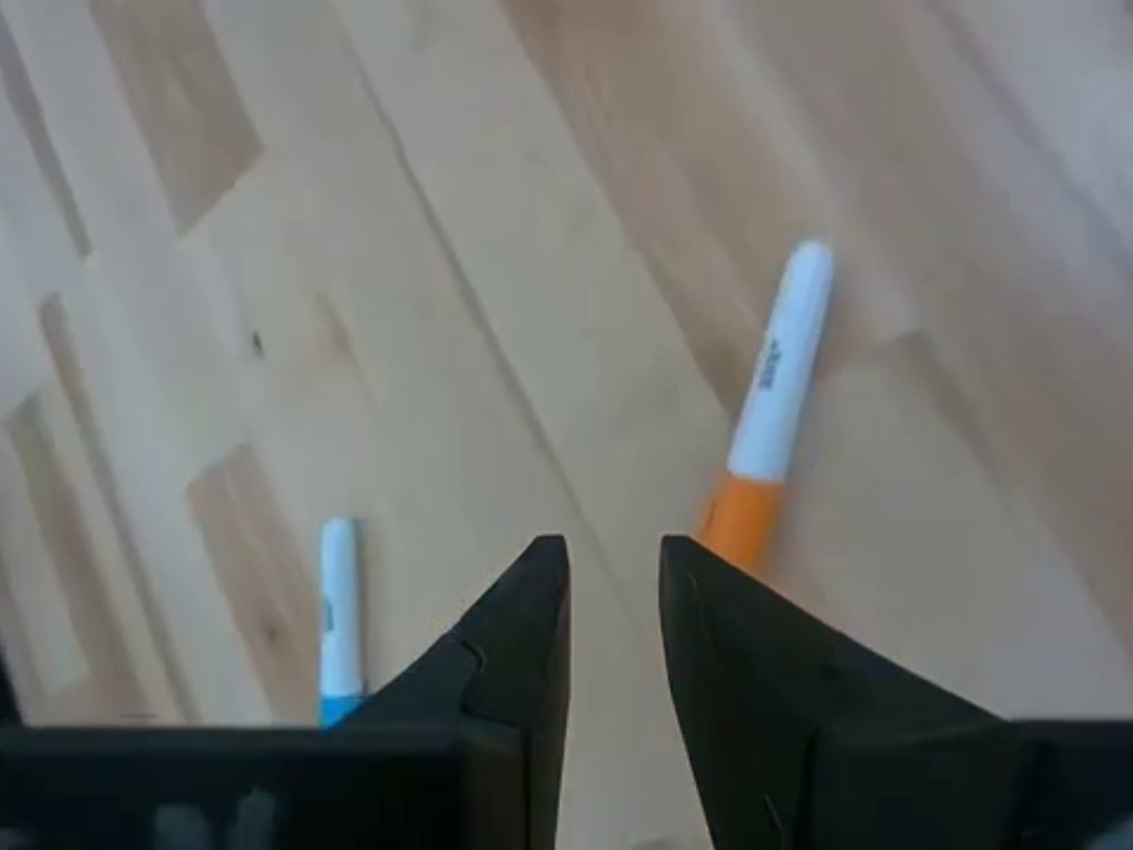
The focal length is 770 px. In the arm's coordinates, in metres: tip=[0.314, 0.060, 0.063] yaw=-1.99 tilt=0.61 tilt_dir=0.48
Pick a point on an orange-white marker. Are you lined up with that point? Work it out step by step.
Orange-white marker: pixel (749, 497)
Where the gripper would land, going straight down: (732, 515)
Offset right in the image ≈ 0.004 m
Offset up in the image ≈ 0.004 m
Image right, in the arm's axes = (cos(yaw), sin(yaw)) = (cos(-1.99), sin(-1.99)) = (-0.407, -0.913)
Image up, in the arm's axes = (-sin(yaw), cos(yaw)) = (0.913, -0.407)
Move = offset right * image right + offset up * image up = 0.004 * (-0.407, -0.913) + 0.004 * (0.913, -0.407) = (0.002, -0.005) m
New position = tip + move = (0.314, 0.060) + (0.002, -0.005) = (0.316, 0.055) m
Distance to move = sqrt(0.002^2 + (-0.005)^2) = 0.005 m
Lined up (within 0.02 m)? 0.005 < 0.02, so yes
